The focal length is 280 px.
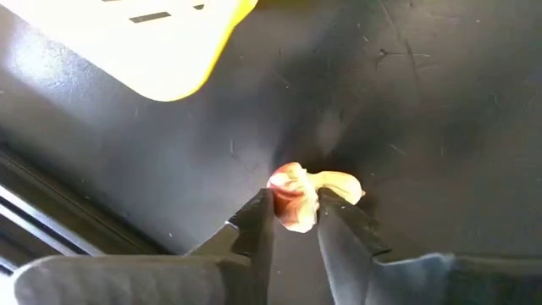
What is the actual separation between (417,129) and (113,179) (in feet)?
0.415

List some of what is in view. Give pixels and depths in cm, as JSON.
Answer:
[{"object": "cream stem", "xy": [344, 183], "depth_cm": 9.9}]

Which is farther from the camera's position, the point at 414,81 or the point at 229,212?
the point at 229,212

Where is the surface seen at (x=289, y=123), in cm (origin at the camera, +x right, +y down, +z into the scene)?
(0.6, -1.1, 9.8)

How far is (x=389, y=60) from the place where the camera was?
0.271 feet

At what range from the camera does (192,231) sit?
129mm

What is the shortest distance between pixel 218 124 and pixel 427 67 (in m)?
0.072

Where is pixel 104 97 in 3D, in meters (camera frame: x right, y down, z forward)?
(-0.066, -0.023, 0.107)

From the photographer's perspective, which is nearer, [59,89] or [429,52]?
[429,52]

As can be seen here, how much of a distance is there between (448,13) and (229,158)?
0.275ft

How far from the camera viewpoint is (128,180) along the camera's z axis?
0.404ft

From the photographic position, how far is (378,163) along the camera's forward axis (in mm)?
97

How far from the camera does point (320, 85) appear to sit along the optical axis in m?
0.090

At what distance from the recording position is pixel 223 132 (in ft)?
0.341

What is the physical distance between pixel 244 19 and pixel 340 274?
0.270 ft

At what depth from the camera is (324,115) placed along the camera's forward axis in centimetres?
9.4

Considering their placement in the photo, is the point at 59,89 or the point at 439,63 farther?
the point at 59,89

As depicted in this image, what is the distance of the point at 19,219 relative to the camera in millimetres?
127
